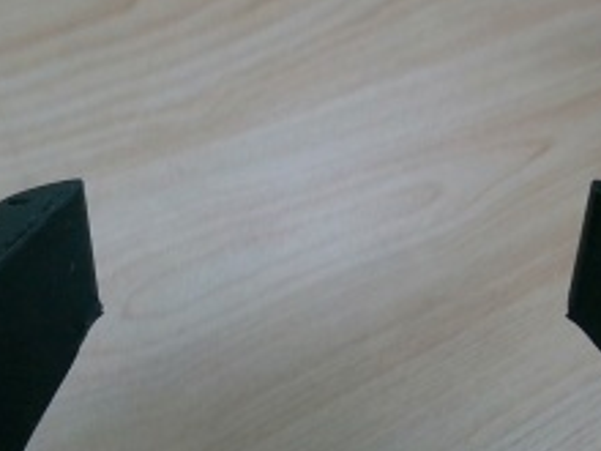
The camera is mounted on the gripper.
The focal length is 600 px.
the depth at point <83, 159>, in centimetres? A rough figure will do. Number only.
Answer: 19
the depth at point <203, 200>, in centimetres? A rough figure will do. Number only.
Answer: 18
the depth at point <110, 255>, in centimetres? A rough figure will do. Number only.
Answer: 17
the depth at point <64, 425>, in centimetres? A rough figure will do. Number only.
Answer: 14
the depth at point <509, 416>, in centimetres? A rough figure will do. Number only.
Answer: 16
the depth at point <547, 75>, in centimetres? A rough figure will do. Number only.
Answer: 23
